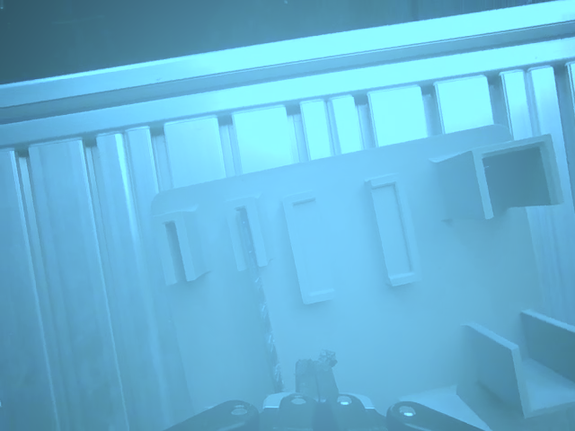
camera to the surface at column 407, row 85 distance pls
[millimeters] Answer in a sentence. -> The camera's distance to the surface at column 407, row 85 comes out to 206 mm.
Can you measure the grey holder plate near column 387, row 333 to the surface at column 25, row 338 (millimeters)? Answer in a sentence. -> The estimated distance from the surface at column 25, row 338 to the grey holder plate near column 387, row 333 is 207 mm.
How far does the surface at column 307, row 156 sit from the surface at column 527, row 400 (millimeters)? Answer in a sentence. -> The distance from the surface at column 527, row 400 to the surface at column 307, row 156 is 163 mm.
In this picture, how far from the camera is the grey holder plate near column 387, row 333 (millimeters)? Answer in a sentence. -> From the viewpoint of this photo, the grey holder plate near column 387, row 333 is 200 mm away.
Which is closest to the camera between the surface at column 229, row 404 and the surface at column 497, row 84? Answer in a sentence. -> Depth-wise, of the surface at column 229, row 404 and the surface at column 497, row 84, the nearer is the surface at column 229, row 404.
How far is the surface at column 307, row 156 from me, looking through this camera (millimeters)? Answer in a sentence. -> The surface at column 307, row 156 lies at roughly 206 mm from the camera.
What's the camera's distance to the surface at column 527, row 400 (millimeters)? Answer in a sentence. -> The surface at column 527, row 400 sits 163 mm from the camera.
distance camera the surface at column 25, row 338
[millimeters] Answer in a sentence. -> Seen from the camera, the surface at column 25, row 338 lies at a depth of 203 mm.
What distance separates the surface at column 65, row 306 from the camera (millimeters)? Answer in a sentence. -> Seen from the camera, the surface at column 65, row 306 lies at a depth of 203 mm.
